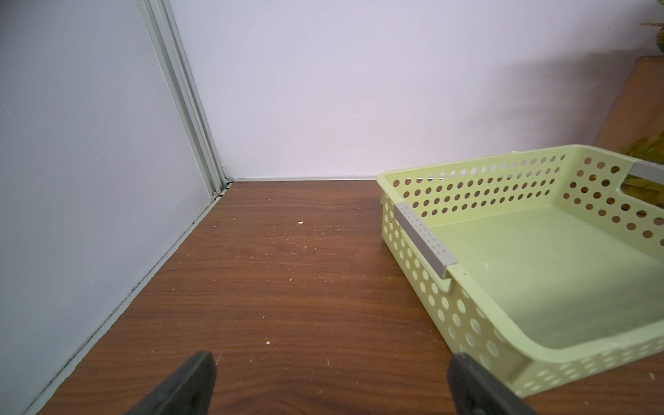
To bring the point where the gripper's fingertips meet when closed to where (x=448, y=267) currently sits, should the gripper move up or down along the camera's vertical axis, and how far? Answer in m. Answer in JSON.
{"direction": "up", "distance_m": 0.020}

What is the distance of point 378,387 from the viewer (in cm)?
17.8

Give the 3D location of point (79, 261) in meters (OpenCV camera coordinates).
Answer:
(-0.285, 0.042, 0.262)

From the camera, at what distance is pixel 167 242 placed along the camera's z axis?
0.38 meters

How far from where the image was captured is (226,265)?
296 millimetres

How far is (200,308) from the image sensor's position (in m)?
0.25

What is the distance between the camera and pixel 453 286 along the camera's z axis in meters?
0.17

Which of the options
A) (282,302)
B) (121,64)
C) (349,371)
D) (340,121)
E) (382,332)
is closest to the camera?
(349,371)

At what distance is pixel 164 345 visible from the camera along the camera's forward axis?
8.51 inches

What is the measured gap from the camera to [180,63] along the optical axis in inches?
15.19

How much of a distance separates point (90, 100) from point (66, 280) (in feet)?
0.64

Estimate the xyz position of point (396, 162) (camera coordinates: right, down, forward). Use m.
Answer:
(0.131, -0.111, 0.477)

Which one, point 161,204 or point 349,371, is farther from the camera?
point 161,204

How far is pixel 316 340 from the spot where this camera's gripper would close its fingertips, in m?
0.13

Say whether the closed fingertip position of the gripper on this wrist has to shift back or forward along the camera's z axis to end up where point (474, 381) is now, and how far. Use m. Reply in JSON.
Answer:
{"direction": "back", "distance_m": 0.021}

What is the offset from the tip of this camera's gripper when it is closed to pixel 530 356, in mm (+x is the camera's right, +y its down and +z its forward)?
(98, 12, 20)

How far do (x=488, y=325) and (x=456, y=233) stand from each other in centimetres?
19.4

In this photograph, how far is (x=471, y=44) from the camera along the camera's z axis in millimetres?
369

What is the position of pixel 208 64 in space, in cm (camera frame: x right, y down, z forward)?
(-21.7, -25.6, 40.8)

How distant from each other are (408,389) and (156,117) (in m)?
0.47

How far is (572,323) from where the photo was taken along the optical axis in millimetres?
204

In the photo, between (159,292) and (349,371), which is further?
(159,292)

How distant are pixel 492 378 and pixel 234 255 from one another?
0.30 metres

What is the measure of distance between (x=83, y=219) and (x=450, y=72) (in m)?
0.55

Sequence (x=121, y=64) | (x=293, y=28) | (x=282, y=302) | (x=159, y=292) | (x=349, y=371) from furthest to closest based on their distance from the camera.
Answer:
(x=293, y=28)
(x=121, y=64)
(x=159, y=292)
(x=282, y=302)
(x=349, y=371)

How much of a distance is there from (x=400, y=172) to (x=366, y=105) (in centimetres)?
20.3
